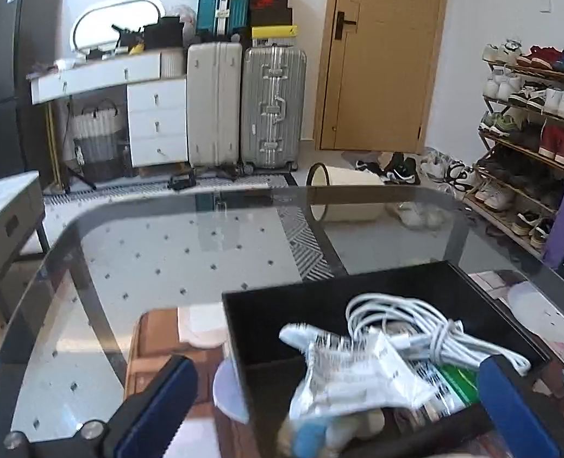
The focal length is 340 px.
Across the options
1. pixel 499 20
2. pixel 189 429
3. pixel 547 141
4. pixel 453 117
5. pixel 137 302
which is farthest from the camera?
pixel 453 117

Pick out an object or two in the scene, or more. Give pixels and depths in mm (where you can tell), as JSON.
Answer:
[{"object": "coiled white cable", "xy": [417, 327]}, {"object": "glass table", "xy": [211, 246]}, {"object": "crumpled white printed packet", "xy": [356, 377], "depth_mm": 151}, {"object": "black open box", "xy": [455, 433], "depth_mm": 135}, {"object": "green pack", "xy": [458, 379], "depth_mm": 175}]

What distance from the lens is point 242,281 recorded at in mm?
338

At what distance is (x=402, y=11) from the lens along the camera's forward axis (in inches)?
77.72

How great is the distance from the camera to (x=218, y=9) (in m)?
1.494

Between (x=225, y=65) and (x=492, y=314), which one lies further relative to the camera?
(x=225, y=65)

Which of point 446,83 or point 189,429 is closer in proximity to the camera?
point 189,429

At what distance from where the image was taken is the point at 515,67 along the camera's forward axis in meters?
1.223

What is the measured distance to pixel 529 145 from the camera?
4.166 ft

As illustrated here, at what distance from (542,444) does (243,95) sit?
1.873 metres

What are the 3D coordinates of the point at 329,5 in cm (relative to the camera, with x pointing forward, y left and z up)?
(191.6, -25.1, 155.2)

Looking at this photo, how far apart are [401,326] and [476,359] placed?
5.9 centimetres

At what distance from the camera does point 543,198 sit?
1.215 metres

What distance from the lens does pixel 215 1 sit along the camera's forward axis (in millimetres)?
1468

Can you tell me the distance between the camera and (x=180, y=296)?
313 mm

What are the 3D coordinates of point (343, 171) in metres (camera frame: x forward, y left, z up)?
(1.309, -0.242, 0.230)

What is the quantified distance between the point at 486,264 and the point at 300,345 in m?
0.324

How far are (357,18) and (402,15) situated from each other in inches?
14.01
